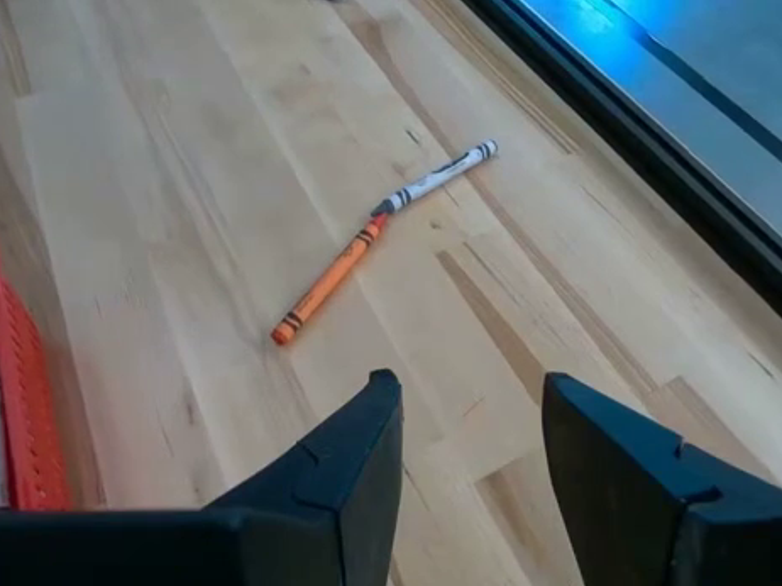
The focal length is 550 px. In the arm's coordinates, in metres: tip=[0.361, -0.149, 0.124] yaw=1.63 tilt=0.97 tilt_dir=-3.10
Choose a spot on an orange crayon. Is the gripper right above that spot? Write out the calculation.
Orange crayon: pixel (325, 281)
Going straight down, the gripper lands at: (445, 539)
Error right in the image ≈ -0.059 m
Error up in the image ≈ 0.117 m
Image right, in the arm's axes = (cos(yaw), sin(yaw)) = (cos(1.63), sin(1.63)) = (-0.059, 0.998)
Image up, in the arm's axes = (-sin(yaw), cos(yaw)) = (-0.998, -0.059)
Move = error right × image right + error up × image up = -0.059 × (-0.059, 0.998) + 0.117 × (-0.998, -0.059) = (-0.113, -0.066) m
Target = tip + move = (0.361, -0.149) + (-0.113, -0.066) = (0.248, -0.215) m
Distance to move = √((-0.113)² + (-0.066)²) = 0.131 m
Lined up (within 0.02 m)? 0.131 ≥ 0.02, so no
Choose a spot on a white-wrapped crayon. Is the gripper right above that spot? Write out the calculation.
White-wrapped crayon: pixel (435, 175)
Going straight down, the gripper lands at: (445, 539)
Error right in the image ≈ -0.004 m
Error up in the image ≈ 0.195 m
Image right, in the arm's axes = (cos(yaw), sin(yaw)) = (cos(1.63), sin(1.63)) = (-0.059, 0.998)
Image up, in the arm's axes = (-sin(yaw), cos(yaw)) = (-0.998, -0.059)
Move = error right × image right + error up × image up = -0.004 × (-0.059, 0.998) + 0.195 × (-0.998, -0.059) = (-0.194, -0.015) m
Target = tip + move = (0.361, -0.149) + (-0.194, -0.015) = (0.167, -0.164) m
Distance to move = √((-0.194)² + (-0.015)²) = 0.195 m
Lined up (within 0.02 m)? 0.195 ≥ 0.02, so no
